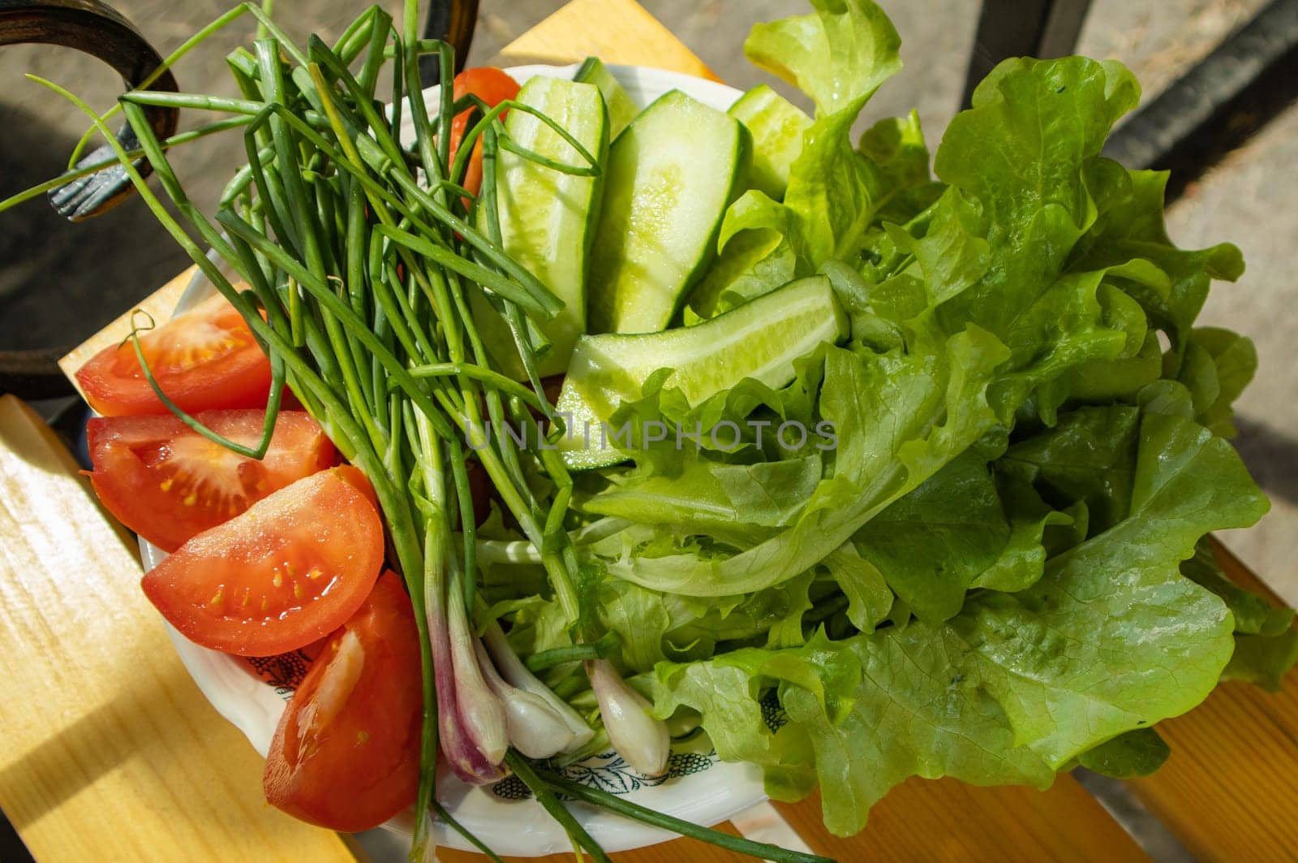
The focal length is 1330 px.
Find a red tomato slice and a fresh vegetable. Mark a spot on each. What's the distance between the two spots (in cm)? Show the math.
Red tomato slice: at (354, 722), depth ≈ 35.2 cm
Fresh vegetable: at (549, 214), depth ≈ 40.1 cm
Gap across the image ≈ 15.1 cm
Depth gap = 40.1 - 35.2 = 4.9 cm
Total distance = √(gap across the image² + depth gap²) = √(15.1² + 4.9²) = 15.9 cm
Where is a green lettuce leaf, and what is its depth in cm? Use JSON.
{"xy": [1120, 605], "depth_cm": 33.8}
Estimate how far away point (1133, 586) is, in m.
0.338
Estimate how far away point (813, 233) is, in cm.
39.7
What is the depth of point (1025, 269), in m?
0.340
